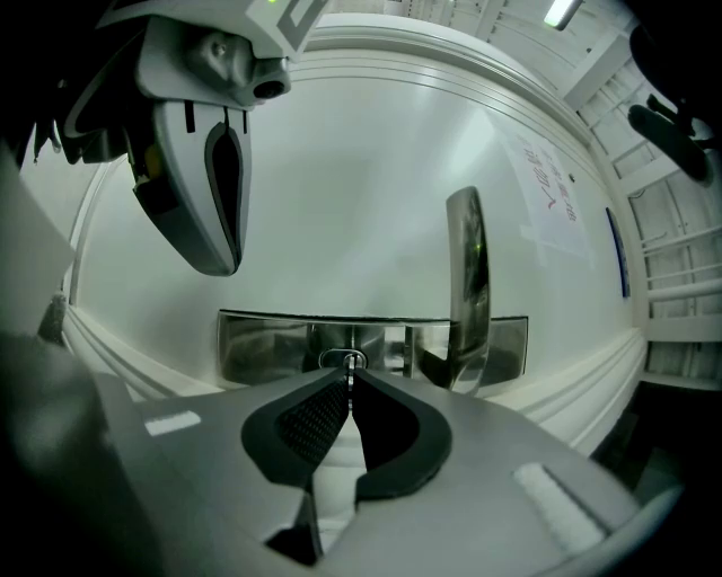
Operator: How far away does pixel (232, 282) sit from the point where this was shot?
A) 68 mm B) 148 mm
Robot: B
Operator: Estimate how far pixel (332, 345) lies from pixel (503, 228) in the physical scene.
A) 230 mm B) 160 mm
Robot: A
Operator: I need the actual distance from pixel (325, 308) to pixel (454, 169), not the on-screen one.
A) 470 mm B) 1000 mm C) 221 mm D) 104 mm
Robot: C
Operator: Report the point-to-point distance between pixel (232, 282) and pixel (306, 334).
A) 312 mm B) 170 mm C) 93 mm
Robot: C
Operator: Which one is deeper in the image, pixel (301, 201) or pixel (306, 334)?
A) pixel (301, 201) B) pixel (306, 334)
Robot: A
